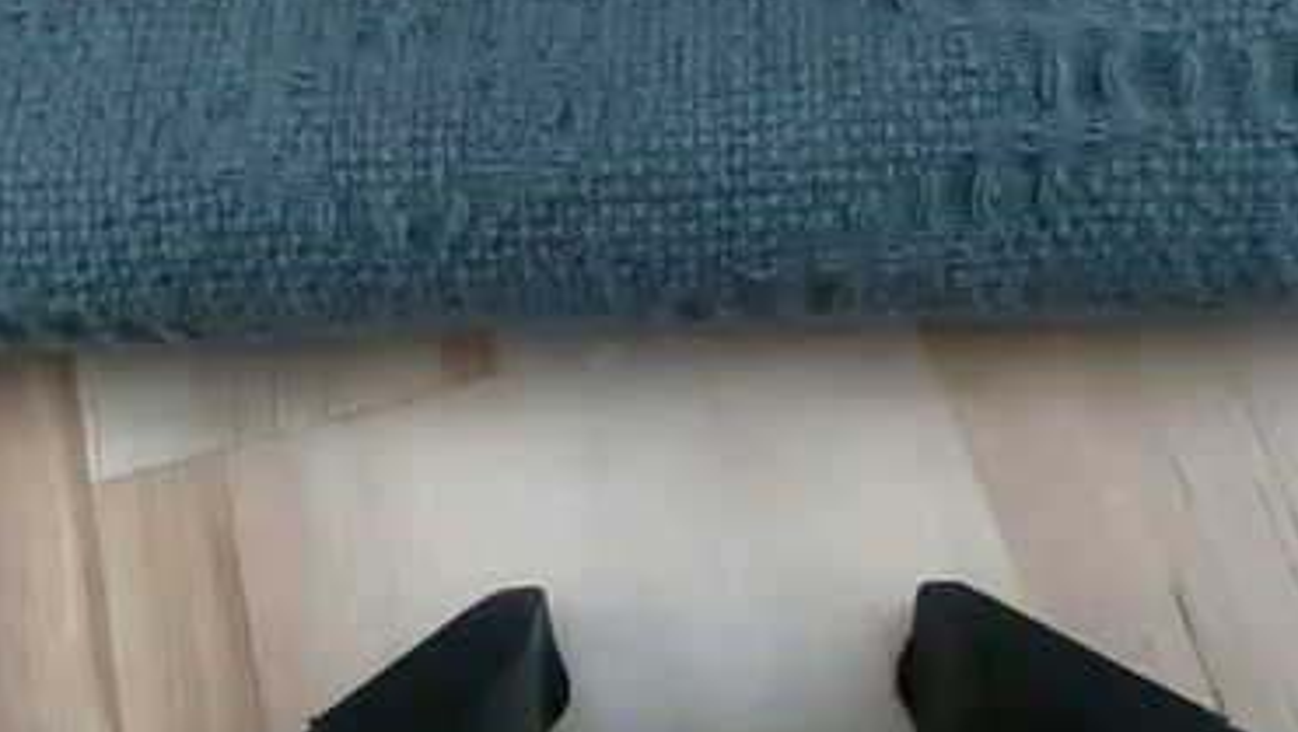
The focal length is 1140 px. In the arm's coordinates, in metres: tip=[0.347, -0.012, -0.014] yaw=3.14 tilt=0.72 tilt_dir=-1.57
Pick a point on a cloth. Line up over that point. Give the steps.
Cloth: at (26, 75)
Going straight down, the gripper lands at: (741, 658)
Offset right in the image: about -0.078 m
Offset up in the image: about 0.061 m
Image right, in the arm's axes = (cos(yaw), sin(yaw)) = (cos(3.14), sin(3.14)) = (-1.000, 0.002)
Image up, in the arm's axes = (-sin(yaw), cos(yaw)) = (-0.002, -1.000)
Move = offset right * image right + offset up * image up = -0.078 * (-1.000, 0.002) + 0.061 * (-0.002, -1.000) = (0.078, -0.061) m
Goal = tip + move = (0.347, -0.012) + (0.078, -0.061) = (0.425, -0.073) m
Length of the move = sqrt(0.078^2 + (-0.061)^2) = 0.099 m
Lined up already (within 0.02 m)? 0.099 >= 0.02, so no
